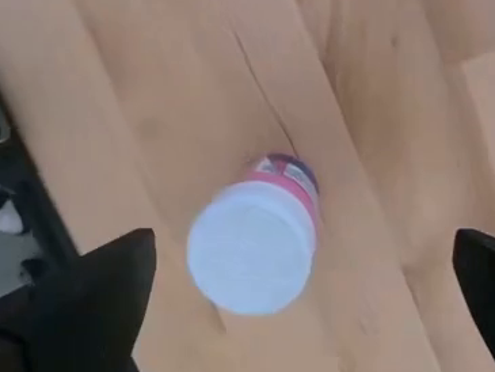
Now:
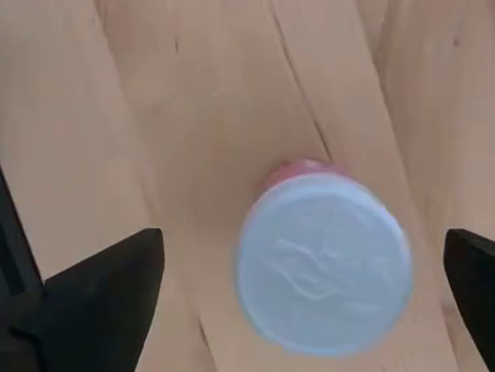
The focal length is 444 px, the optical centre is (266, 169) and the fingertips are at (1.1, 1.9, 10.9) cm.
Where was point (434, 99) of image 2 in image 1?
[379, 94]
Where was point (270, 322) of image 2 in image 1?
[215, 289]
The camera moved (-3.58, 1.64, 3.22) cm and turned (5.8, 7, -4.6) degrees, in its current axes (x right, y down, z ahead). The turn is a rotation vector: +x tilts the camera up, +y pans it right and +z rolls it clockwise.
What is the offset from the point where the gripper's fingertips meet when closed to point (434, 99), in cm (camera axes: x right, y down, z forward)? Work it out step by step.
Same point in image 1: (379, 94)
Lens distortion: small
Corrected for the turn = (379, 94) rotated by (-5.8, -7, 4.6) degrees = (325, 148)
Parallax in x = 325 - 434 = -109 px
Pixels from centre = 325 - 266 = 59 px
Depth = (focal length * move right - pixels from centre * move ahead) / parallax = (444 * (-3.58) - 59 * 3.22) / (-109) = (-1589.52 - 189.98) / (-109) = -1779.5 / (-109) = 16.3 cm
Right of the camera = (x - centre x) * depth / focal length = (434 - 266) * 16.3 / 444 = 6.2 cm
Down from the camera = (y - centre y) * depth / focal length = (99 - 169) * 16.3 / 444 = -2.6 cm
Offset = (right, down, depth) - fingertips = (6.2, -2.6, 16.3) - (1.1, 1.9, 10.9) = (5.1, -4.5, 5.4) cm
Between the fingers? no
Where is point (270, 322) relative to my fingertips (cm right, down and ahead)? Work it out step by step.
Same point in image 1: (215, 289)
Lens distortion: small
Corrected for the turn = (215, 289) rotated by (-5.8, -7, 4.6) degrees = (144, 335)
Parallax in x = 144 - 270 = -126 px
Pixels from centre = 144 - 266 = -122 px
Depth = (focal length * move right - pixels from centre * move ahead) / parallax = (444 * (-3.58) - (-122) * 3.22) / (-126) = (-1589.52 - (-392.84)) / (-126) = -1196.68 / (-126) = 9.5 cm
Right of the camera = (x - centre x) * depth / focal length = (270 - 266) * 9.5 / 444 = 0.1 cm
Down from the camera = (y - centre y) * depth / focal length = (322 - 169) * 9.5 / 444 = 3.3 cm
Offset = (right, down, depth) - fingertips = (0.1, 3.3, 9.5) - (1.1, 1.9, 10.9) = (-1.0, 1.4, -1.4) cm
Between the fingers? yes
